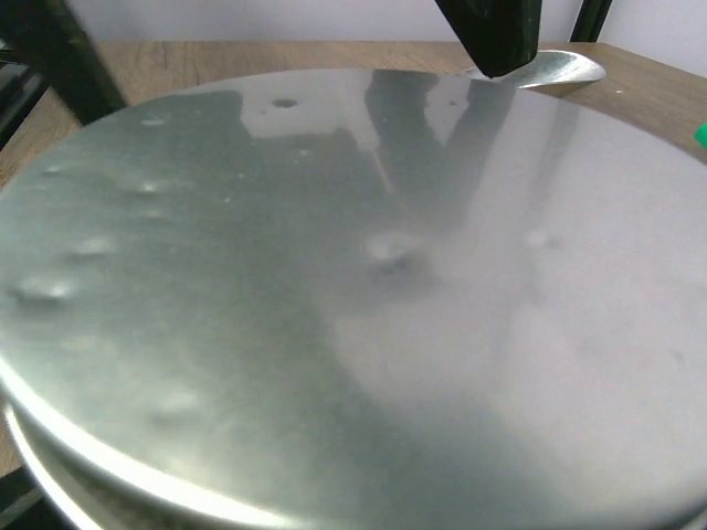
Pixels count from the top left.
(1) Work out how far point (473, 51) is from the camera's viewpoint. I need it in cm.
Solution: Approximately 12.0 centimetres.
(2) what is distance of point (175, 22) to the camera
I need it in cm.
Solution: The camera is 52.8 centimetres from point (175, 22).
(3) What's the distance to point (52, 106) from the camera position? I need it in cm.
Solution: Somewhere near 32.3 centimetres.
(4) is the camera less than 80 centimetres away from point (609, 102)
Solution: yep
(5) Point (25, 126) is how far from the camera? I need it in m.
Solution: Its depth is about 0.295 metres.
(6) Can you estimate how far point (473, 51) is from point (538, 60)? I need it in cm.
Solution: Close to 20.1 centimetres.
